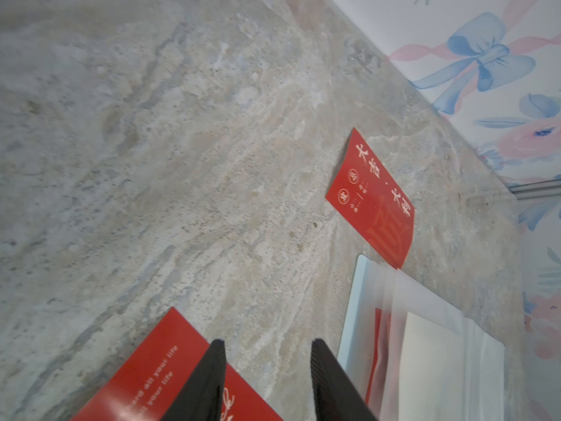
Query: Is the red card at 366,195 on the gripper's right or left side?
Result: right
Query: What's the approach-axis offset to the red card at 366,195 from the fingertips in meters? Number only.
Result: 0.17
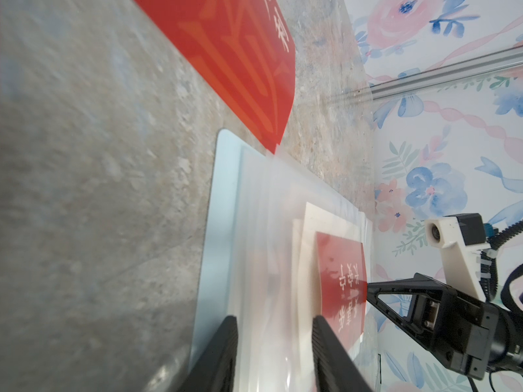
Query: Is the red card at 232,37 on the gripper's right or left side?
Result: left
Query: What's the approach-axis offset to the red card at 232,37 from the fingertips in meters? Number only.
Result: 0.06
